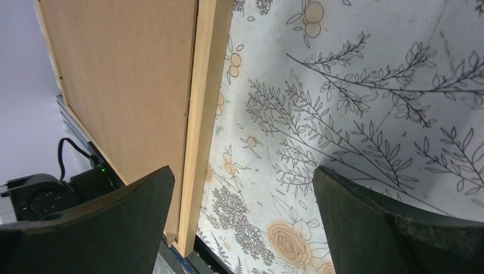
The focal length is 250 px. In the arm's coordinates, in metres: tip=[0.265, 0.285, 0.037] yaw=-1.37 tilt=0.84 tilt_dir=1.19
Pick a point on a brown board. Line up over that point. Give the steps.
Brown board: at (120, 41)
Going straight down, the gripper lands at: (275, 151)
Gap right in the picture ≈ -0.175 m
Gap up in the picture ≈ 0.065 m
Picture right, in the arm's axes = (cos(yaw), sin(yaw)) = (cos(-1.37), sin(-1.37)) = (0.199, -0.980)
Picture up, in the arm's axes = (-sin(yaw), cos(yaw)) = (0.980, 0.199)
Move = gap right × picture right + gap up × picture up = -0.175 × (0.199, -0.980) + 0.065 × (0.980, 0.199) = (0.029, 0.184) m
Goal = tip + move = (0.265, 0.285) + (0.029, 0.184) = (0.294, 0.469) m
Length of the move = √(0.029² + 0.184²) = 0.186 m
Lined up to begin with (within 0.02 m)? 0.186 ≥ 0.02, so no
